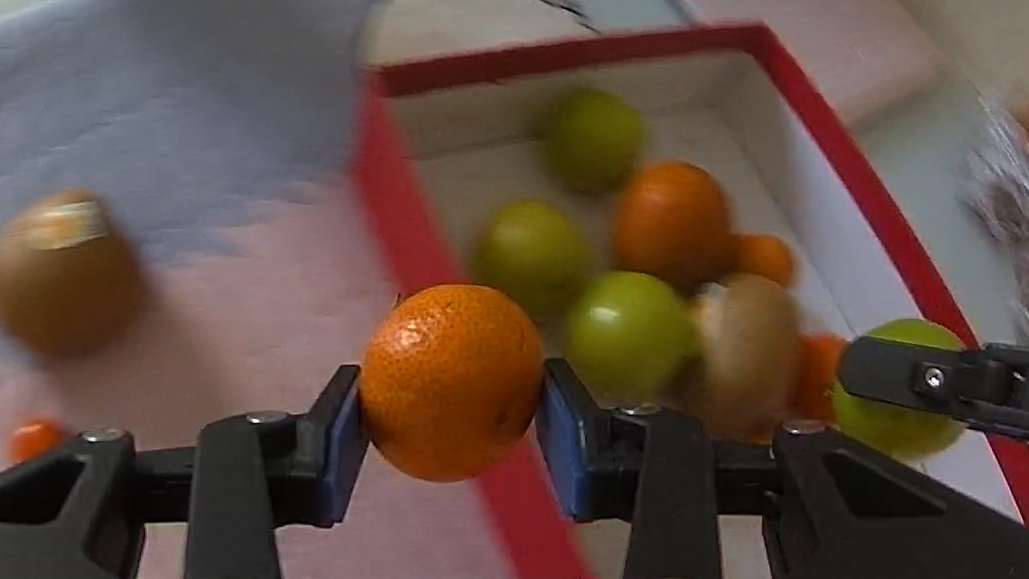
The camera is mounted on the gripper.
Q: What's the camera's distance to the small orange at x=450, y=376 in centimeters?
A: 11.9 cm
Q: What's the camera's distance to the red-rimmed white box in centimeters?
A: 33.9 cm
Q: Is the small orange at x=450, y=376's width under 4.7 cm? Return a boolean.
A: true
